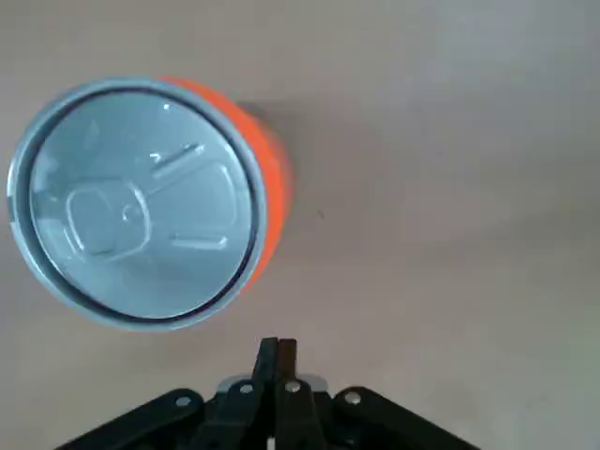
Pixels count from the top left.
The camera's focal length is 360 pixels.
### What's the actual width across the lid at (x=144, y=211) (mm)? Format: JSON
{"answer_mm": 158}

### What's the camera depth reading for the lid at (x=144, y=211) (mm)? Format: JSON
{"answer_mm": 224}

